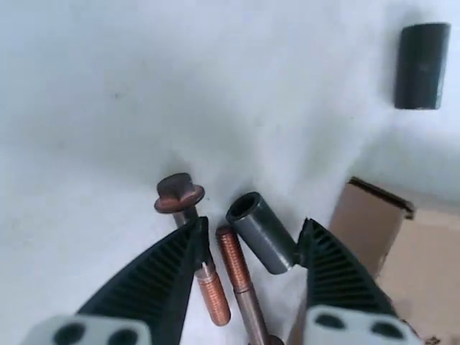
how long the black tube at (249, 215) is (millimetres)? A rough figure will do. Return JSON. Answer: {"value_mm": 42}
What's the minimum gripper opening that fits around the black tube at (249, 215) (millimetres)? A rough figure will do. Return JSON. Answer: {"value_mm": 19}
